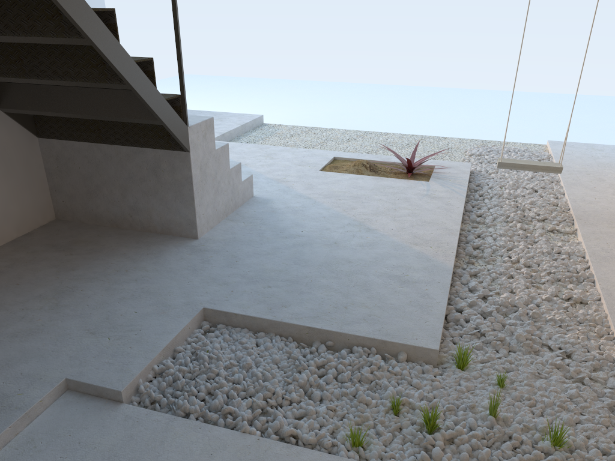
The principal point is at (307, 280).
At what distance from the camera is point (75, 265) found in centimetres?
315

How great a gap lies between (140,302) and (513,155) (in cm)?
465

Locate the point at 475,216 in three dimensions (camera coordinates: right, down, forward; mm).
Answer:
(1308, -501, 4132)

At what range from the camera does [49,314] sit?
266cm

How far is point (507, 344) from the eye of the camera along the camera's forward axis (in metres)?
2.58

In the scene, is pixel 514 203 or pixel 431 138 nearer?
pixel 514 203

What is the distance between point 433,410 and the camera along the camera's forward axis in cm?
217

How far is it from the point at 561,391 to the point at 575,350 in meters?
0.35

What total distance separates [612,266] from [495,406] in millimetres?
1824

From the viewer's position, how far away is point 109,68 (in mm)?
2589

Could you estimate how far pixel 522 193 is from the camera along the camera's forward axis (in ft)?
15.4

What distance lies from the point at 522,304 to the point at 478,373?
78 cm

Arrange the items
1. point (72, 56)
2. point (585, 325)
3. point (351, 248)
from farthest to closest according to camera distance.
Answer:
point (351, 248) → point (585, 325) → point (72, 56)

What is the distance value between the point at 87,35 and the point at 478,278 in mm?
2482

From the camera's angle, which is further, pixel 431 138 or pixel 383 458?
pixel 431 138

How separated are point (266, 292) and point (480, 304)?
116 centimetres

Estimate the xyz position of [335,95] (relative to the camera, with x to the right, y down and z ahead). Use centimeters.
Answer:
(73, -481, 1380)

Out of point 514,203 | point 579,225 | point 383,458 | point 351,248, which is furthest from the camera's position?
point 514,203

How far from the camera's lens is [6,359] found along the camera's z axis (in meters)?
2.32

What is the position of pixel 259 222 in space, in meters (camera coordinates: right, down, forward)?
(-0.34, -0.41, 3.78)

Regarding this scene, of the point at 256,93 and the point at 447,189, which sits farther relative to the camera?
the point at 256,93

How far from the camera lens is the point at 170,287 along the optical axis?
293 cm

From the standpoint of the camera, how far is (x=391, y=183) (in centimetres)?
463
